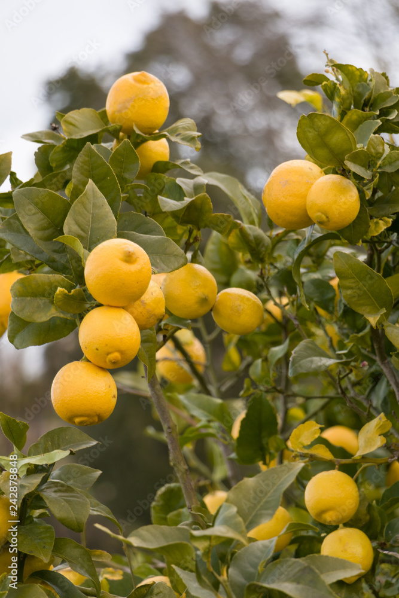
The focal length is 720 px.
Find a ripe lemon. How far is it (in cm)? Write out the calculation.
Position in the image: (117, 272)
Endpoints: (103, 304), (131, 241)
Size in pixels = sqrt((131 - 103)^2 + (304 - 241)^2) = 69 px
Actual size: about 6.3 cm
Distance = focal length * actual size / size in pixels = 720 * 6.3 / 69 = 65.7 cm
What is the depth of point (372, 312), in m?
0.78
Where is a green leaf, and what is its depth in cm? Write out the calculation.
Position in the image: (362, 287)
Endpoints: (335, 252), (386, 316)
Size in pixels = sqrt((386 - 335)^2 + (316 - 252)^2) = 82 px
Actual size: about 8.8 cm
Distance = focal length * actual size / size in pixels = 720 * 8.8 / 82 = 77.3 cm
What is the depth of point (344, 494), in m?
0.76
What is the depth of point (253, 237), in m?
0.92
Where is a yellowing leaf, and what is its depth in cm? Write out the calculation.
Position in the image: (372, 435)
Endpoints: (358, 456), (385, 417)
Size in pixels = sqrt((385 - 358)^2 + (456 - 417)^2) = 47 px
Actual size: about 5.2 cm
Distance = focal length * actual size / size in pixels = 720 * 5.2 / 47 = 79.7 cm
